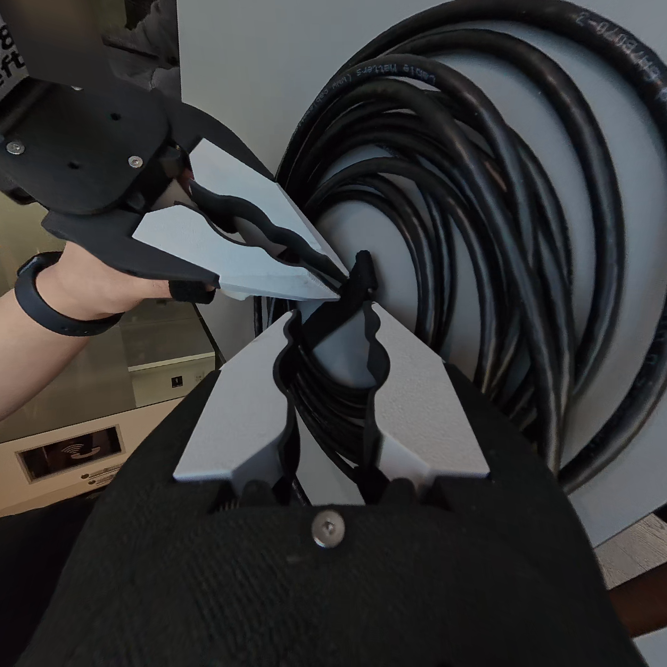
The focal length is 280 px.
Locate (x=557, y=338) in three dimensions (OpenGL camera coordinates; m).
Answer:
(0.065, -0.001, -0.081)

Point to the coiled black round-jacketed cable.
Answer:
(505, 216)

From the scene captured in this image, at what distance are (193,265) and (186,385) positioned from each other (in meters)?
3.861

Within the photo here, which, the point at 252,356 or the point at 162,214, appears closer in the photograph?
the point at 252,356

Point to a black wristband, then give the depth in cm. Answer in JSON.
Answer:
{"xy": [49, 317], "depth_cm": 19.6}

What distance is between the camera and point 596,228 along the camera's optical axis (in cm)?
7.6

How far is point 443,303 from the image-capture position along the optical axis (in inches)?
4.54

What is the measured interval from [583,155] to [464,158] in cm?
3.1

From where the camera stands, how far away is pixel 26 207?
2.722 metres

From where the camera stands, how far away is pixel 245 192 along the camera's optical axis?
0.470 ft

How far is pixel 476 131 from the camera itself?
9.3cm

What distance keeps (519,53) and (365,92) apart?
0.052m

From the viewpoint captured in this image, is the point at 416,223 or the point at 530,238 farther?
the point at 416,223

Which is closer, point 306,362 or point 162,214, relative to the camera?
point 162,214

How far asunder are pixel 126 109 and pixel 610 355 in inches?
8.38

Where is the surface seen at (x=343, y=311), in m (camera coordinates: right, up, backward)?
(0.006, 0.014, -0.171)

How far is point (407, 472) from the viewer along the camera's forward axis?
2.61 inches

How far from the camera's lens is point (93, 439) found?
10.448ft

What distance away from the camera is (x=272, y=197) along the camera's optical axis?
147mm
